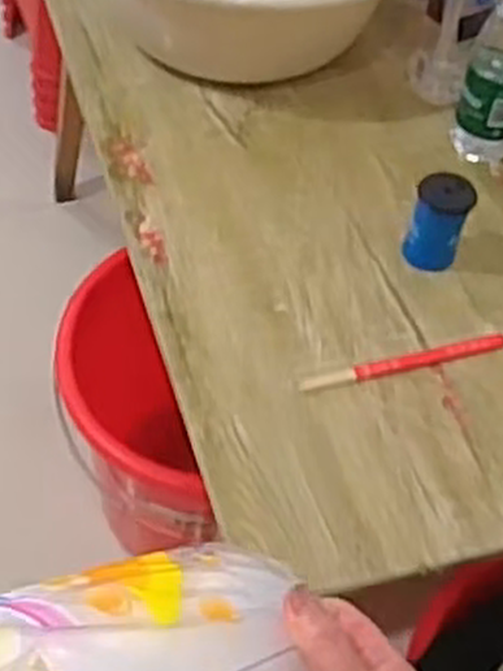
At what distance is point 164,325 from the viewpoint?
2.838ft

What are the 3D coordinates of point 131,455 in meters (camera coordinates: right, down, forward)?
(-0.134, 0.134, 1.163)

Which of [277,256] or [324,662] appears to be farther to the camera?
[277,256]

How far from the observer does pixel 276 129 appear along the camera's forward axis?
39.99 inches

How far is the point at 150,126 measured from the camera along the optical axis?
3.274 feet

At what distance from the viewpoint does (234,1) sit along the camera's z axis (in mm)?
1006

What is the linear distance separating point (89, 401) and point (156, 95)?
0.39 metres

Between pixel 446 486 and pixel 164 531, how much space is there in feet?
1.98

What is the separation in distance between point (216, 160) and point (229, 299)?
16.9 cm

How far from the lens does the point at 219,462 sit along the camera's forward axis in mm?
786

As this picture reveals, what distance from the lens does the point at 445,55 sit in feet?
3.36

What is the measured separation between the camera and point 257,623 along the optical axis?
1.494ft

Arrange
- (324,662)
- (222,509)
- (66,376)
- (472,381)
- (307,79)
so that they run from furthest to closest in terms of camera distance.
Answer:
(66,376) → (307,79) → (472,381) → (222,509) → (324,662)

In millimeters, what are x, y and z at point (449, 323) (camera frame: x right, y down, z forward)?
(165, -11, 889)

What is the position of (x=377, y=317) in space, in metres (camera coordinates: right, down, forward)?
(0.105, -0.015, 0.884)

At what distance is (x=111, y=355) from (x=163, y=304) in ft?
1.24

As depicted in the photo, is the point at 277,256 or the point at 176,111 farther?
the point at 176,111

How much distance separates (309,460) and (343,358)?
0.334 feet

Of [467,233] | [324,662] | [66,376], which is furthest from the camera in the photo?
[66,376]

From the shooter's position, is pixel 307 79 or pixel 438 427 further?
pixel 307 79

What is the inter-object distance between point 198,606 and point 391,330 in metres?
0.47

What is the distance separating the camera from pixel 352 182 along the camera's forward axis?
0.98 meters

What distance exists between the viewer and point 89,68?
104.2cm
